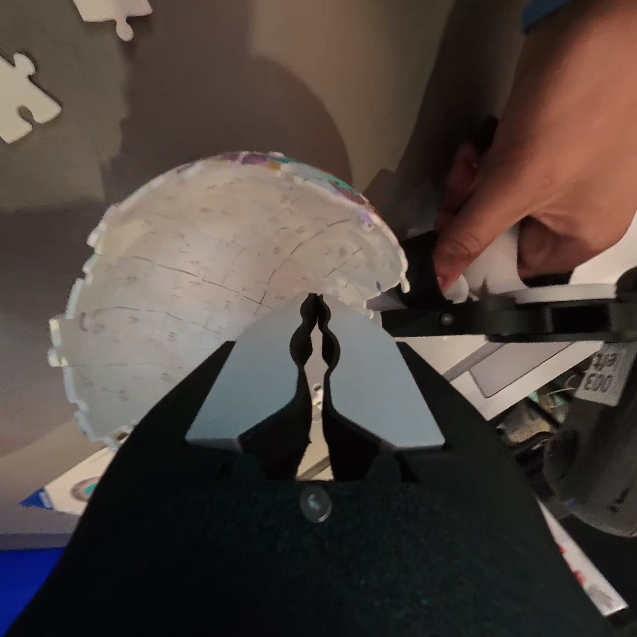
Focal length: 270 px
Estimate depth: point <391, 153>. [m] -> 0.160 m
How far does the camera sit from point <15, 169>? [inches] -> 4.7 in
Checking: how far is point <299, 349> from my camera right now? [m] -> 0.097 m
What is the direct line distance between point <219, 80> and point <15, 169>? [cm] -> 10.0 cm
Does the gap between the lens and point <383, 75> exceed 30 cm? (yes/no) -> no
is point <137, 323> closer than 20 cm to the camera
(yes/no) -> yes
